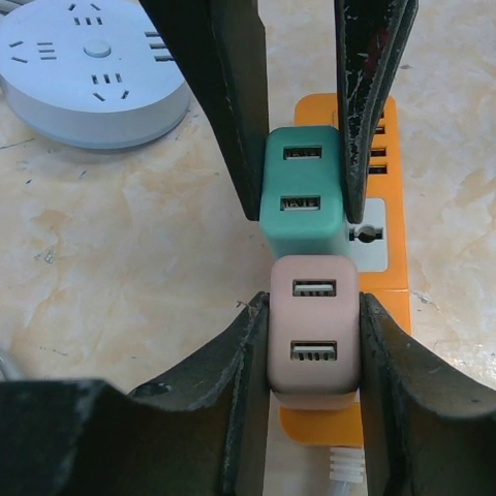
- Picture the gripper moving 0.8 in forward the way it points: would its fingertips end up short of the teal USB plug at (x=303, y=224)? Return a boolean.
= false
- For the orange socket strip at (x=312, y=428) to reach the round white socket, which depth direction relative to the camera is needed: farther or closer?
= farther
- Is the round white socket to the right of the orange socket strip or to the left of it, in the image?
= left
- Is the teal USB plug sitting within 2 in of the gripper's centerline? Return a boolean.
= true
- Which way, up or down in the image, would the teal USB plug have to slide to end up at the round white socket?
= up
- In this photo, would you say the orange socket strip is down or up from the round white socket?
= down
